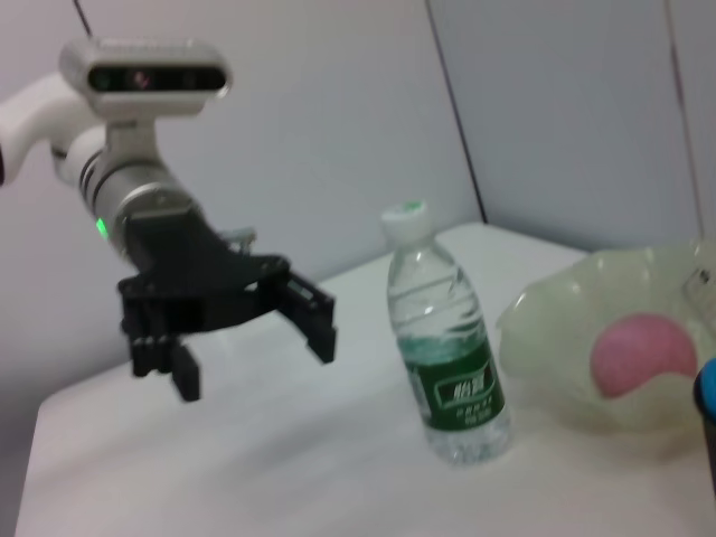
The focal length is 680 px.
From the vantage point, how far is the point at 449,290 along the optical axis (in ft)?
1.398

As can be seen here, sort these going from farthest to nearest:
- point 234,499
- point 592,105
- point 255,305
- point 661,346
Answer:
point 592,105 → point 234,499 → point 661,346 → point 255,305

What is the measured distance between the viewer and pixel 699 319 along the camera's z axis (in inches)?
20.69

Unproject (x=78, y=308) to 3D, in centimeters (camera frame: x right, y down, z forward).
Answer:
(-34.4, 4.6, 81.9)

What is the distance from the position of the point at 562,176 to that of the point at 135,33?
1.648 feet

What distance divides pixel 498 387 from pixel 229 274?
19.8cm

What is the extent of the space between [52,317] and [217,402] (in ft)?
0.924

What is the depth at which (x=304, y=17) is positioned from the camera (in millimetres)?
831

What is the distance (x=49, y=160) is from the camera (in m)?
0.769

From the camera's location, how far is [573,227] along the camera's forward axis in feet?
2.558

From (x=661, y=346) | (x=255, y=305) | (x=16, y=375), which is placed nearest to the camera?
(x=255, y=305)

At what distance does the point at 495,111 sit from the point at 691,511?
570mm

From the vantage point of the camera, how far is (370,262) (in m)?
0.921

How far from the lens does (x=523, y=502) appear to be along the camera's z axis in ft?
1.355

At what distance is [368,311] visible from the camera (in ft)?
2.507

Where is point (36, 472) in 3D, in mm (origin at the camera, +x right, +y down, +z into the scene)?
(-305, 188, 634)

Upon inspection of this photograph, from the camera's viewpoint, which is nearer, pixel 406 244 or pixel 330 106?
pixel 406 244

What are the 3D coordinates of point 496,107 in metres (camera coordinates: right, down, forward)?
(0.160, -0.198, 0.831)

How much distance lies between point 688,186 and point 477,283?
240 millimetres

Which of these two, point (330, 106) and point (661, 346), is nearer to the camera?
point (661, 346)

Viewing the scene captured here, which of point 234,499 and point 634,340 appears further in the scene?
point 234,499

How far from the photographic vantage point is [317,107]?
2.835 feet

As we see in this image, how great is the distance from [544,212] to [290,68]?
0.358 meters
